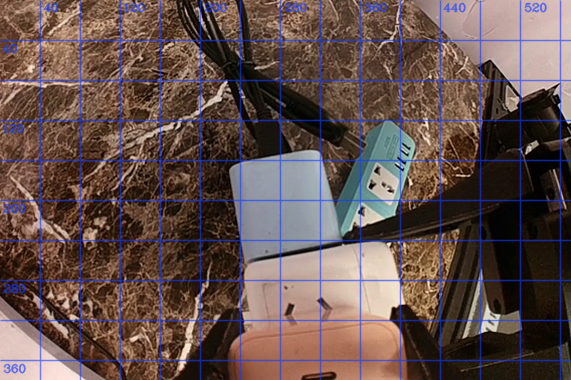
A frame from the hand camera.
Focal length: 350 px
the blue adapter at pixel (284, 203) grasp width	0.040m.
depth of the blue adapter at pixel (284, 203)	0.136m.
